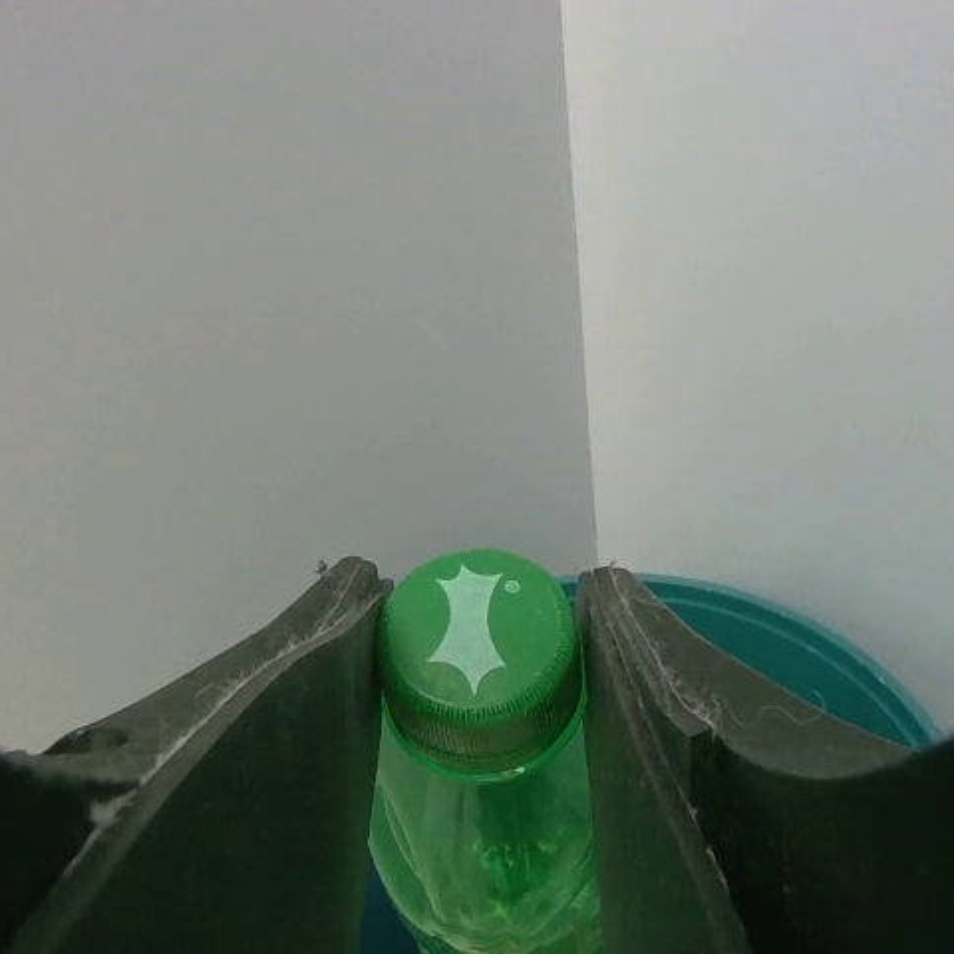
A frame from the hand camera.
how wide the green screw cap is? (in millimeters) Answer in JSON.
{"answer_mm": 27}

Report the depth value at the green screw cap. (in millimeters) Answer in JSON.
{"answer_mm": 120}

